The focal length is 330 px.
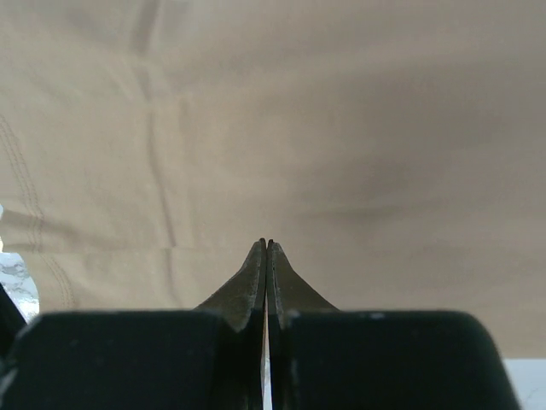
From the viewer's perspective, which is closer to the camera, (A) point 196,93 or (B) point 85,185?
(A) point 196,93

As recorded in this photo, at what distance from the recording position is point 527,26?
13.9 centimetres

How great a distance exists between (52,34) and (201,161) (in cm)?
8.6

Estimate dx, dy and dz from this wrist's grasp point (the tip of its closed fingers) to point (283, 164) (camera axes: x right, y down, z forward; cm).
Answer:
(0.8, -4.2, 2.5)

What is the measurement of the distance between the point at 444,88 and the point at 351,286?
4.94 inches

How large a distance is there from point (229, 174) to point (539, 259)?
19.0 centimetres

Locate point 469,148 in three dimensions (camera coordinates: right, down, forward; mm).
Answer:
(99, -29, 166)

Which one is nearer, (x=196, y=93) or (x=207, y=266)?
(x=196, y=93)

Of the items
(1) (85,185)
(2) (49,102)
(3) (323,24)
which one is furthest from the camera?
(1) (85,185)

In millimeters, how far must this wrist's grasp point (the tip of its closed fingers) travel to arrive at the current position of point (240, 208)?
47

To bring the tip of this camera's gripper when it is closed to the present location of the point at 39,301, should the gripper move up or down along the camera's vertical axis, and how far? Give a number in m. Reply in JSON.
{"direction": "down", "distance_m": 0.048}

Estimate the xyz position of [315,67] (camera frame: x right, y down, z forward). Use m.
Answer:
(0.020, -0.063, 0.151)

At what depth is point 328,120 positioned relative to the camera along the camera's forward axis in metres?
0.16

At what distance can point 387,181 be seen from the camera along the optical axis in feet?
0.58

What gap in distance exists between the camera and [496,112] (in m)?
0.16

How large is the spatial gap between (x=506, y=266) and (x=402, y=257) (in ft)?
0.21

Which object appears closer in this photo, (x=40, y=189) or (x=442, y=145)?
(x=442, y=145)

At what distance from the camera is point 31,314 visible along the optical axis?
24.3 centimetres

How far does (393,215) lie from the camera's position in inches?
7.31

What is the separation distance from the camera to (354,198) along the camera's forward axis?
0.18 metres

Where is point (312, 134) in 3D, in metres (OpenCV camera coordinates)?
(0.020, -0.035, 0.166)

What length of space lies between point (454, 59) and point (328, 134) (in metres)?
0.06

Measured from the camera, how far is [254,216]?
0.628ft

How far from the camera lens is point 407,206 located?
183mm

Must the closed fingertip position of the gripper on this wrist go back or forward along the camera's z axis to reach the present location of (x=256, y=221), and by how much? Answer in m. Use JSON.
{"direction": "forward", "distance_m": 0.044}

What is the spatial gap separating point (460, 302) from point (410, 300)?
0.03 metres

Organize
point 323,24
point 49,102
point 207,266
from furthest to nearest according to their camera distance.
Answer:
point 207,266 > point 49,102 > point 323,24
